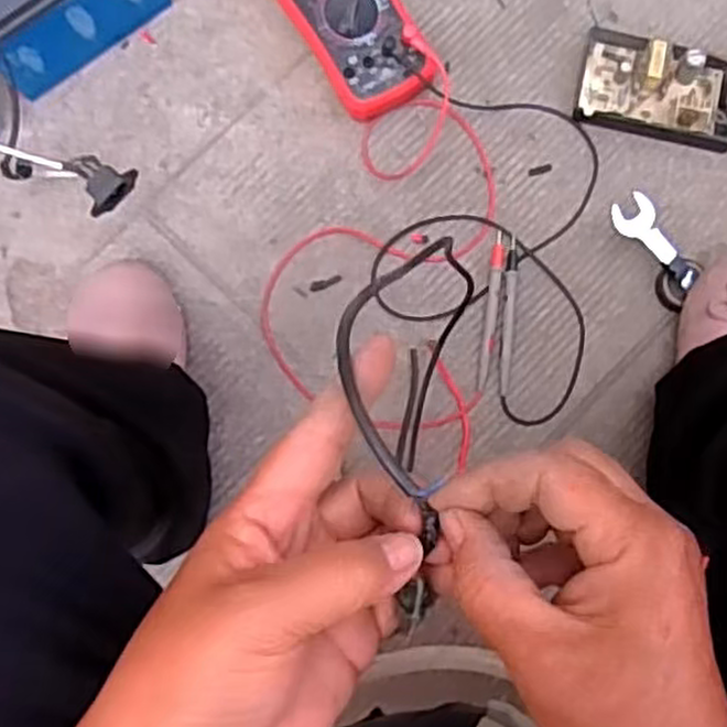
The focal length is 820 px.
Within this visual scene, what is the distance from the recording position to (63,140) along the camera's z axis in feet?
2.536

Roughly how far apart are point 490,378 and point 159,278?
28.9 cm

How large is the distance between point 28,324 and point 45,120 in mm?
177

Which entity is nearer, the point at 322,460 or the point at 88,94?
the point at 322,460

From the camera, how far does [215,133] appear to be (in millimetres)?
763

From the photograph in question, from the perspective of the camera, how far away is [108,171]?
0.686m

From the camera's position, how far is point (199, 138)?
763mm

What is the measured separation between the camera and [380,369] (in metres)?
0.302

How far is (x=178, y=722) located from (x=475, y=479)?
116 millimetres

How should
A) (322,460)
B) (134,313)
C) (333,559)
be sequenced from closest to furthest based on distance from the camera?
(333,559)
(322,460)
(134,313)

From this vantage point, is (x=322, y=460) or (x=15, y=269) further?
(x=15, y=269)

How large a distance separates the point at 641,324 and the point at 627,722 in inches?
20.51

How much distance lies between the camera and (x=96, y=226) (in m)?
0.751

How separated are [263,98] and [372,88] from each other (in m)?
0.105

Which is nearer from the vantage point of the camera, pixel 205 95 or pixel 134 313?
pixel 134 313

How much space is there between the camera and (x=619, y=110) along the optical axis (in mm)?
719

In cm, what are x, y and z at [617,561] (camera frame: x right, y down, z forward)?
(7.9, 6.1, 24.2)

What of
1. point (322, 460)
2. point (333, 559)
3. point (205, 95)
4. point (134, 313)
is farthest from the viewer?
point (205, 95)

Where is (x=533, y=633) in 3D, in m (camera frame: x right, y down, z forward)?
(0.053, 0.084, 0.246)

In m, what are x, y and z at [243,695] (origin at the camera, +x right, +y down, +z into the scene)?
(-0.033, 0.098, 0.244)

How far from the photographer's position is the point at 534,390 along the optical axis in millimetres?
705

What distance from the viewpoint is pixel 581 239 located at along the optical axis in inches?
28.32

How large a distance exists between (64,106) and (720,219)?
58.4 centimetres
